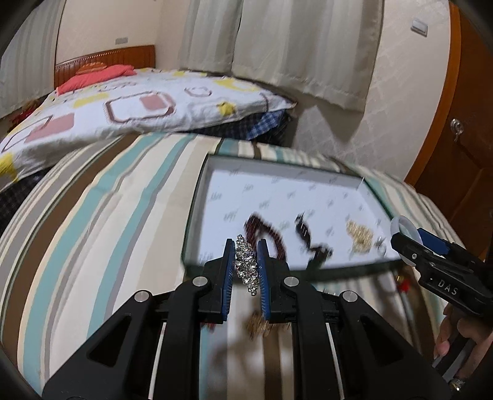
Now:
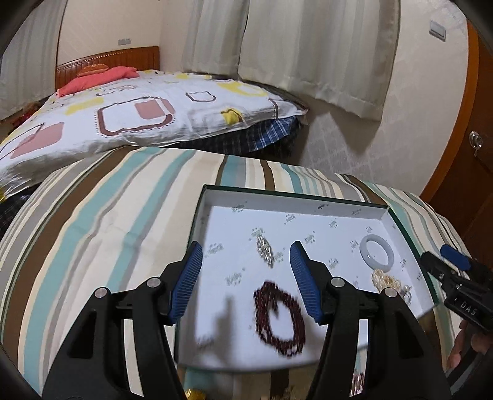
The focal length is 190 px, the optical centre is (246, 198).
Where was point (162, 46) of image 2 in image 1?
[158, 45]
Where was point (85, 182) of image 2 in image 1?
[102, 157]
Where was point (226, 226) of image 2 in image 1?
[224, 183]
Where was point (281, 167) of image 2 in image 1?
[269, 147]
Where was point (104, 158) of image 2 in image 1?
[117, 140]
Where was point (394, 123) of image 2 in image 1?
[377, 114]
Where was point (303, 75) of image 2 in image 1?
[292, 72]
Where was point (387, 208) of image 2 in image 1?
[362, 179]
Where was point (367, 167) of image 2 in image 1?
[352, 155]
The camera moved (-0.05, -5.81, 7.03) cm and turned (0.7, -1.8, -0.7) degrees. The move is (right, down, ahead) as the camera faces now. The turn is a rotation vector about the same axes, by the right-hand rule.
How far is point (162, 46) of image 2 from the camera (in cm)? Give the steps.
Same point in image 1: (158, 45)
Lens distortion: too large to triangulate
Depth by eye ≈ 166.8 cm
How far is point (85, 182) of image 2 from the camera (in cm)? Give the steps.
Same point in image 1: (102, 157)
Lens distortion: too large to triangulate
Depth by eye ≈ 25.8 cm
